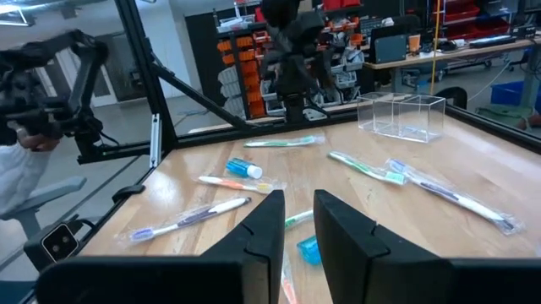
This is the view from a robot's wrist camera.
[INFO] the surface at (345,68) camera depth: 219.9 cm.
[INFO] line length the surface at (259,29) to the surface at (172,59): 289.4 cm.
[INFO] closer to camera (the surface at (271,288) vs the surface at (471,163)): The surface at (271,288).
[INFO] the surface at (259,29) depth (from camera): 245.9 cm.
[INFO] nearer to lens (the surface at (520,133) / the surface at (172,59)): The surface at (520,133).
